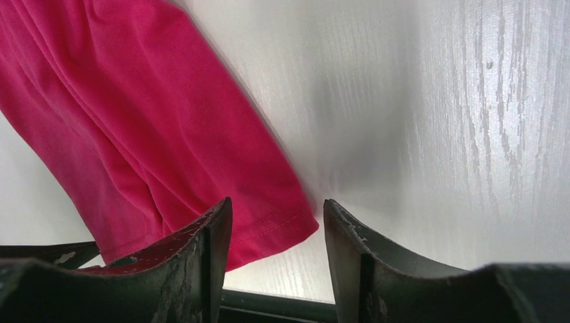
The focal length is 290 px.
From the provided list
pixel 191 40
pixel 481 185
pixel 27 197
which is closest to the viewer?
pixel 481 185

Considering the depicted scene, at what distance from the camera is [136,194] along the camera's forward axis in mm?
185

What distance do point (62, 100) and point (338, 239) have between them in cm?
18.5

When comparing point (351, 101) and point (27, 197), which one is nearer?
point (351, 101)

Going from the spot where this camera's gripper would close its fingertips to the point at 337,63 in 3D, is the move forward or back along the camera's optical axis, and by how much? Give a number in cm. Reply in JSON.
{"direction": "back", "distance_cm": 2.2}

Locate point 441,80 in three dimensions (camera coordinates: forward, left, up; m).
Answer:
(0.115, -0.062, 0.033)

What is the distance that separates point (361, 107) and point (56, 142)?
0.746ft

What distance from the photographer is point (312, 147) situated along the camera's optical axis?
5.77 inches

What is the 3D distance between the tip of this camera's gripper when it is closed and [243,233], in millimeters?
39

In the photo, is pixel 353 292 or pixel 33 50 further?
pixel 33 50

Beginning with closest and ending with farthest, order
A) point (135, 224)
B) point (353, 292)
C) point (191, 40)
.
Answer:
point (353, 292)
point (191, 40)
point (135, 224)

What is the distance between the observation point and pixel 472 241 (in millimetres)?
135

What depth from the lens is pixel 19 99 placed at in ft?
0.698

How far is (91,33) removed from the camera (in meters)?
0.159

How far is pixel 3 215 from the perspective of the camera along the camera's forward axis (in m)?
0.312

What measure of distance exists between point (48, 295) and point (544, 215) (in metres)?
0.161

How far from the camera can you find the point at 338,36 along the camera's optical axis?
0.123 metres

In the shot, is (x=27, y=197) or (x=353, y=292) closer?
(x=353, y=292)

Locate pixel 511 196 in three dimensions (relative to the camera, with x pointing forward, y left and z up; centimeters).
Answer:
(12.1, -9.6, -1.4)

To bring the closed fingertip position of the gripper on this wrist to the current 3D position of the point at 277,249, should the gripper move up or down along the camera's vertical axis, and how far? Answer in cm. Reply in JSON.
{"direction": "down", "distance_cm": 2.9}

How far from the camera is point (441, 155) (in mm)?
126

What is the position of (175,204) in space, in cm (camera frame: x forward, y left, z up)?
(17.7, 6.7, -2.5)

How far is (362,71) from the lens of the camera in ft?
0.409

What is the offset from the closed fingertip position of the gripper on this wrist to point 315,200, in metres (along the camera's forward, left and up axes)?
(0.009, -0.020, 0.001)

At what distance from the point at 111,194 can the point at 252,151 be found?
13.1 centimetres

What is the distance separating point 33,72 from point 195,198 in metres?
0.126

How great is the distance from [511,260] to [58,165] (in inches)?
12.04
